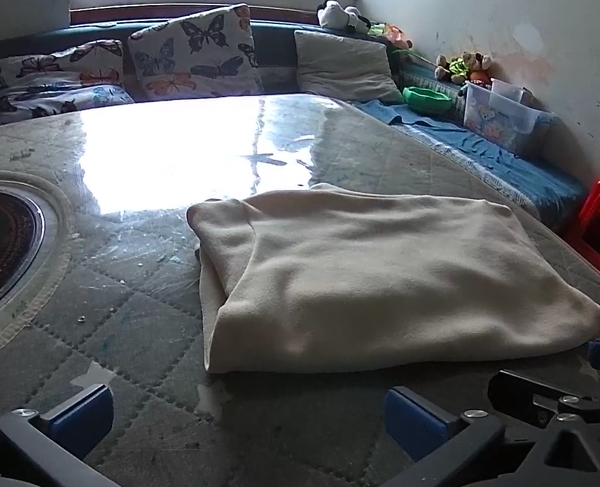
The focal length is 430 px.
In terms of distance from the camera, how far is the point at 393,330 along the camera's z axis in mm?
216

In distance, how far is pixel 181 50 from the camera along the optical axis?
5.918 feet

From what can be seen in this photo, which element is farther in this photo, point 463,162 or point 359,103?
point 359,103

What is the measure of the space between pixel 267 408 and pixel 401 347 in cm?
7.5

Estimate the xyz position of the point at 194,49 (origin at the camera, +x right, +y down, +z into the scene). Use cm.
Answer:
(-47.2, -93.3, 182.5)

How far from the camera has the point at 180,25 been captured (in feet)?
5.785

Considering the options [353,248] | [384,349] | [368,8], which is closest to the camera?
[384,349]

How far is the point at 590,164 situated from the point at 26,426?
221.7 centimetres

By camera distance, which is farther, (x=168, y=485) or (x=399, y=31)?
(x=399, y=31)

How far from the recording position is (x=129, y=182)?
365 mm

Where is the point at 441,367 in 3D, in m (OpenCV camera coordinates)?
(0.081, 0.067, 0.222)

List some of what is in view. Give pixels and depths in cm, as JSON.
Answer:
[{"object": "cream-coloured folded fleece garment", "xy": [384, 279], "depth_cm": 23.9}]

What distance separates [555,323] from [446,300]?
9.0cm

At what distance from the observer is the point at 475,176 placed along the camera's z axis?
1.630 feet

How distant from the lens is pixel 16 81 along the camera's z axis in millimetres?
1450

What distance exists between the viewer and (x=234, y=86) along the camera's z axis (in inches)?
76.89

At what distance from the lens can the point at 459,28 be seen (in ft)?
7.197

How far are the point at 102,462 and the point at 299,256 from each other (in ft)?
0.520
